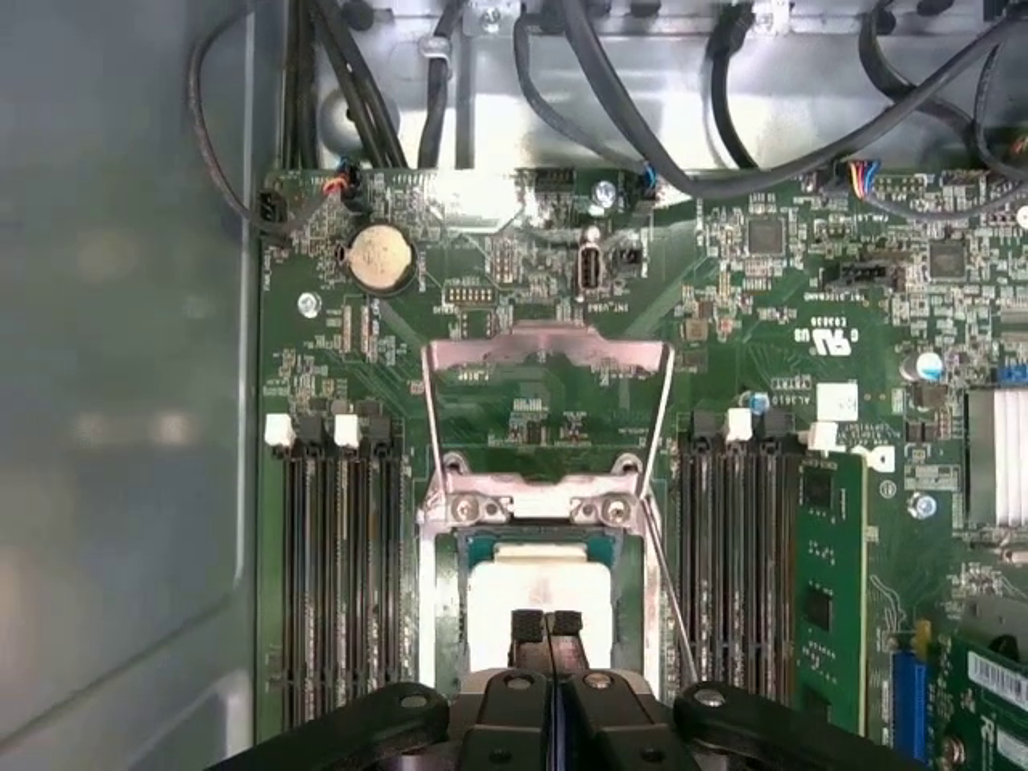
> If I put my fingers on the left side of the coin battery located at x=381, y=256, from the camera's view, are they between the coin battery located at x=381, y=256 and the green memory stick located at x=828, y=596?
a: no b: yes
a: no
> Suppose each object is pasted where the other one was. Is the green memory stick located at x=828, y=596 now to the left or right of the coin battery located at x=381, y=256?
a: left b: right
a: left
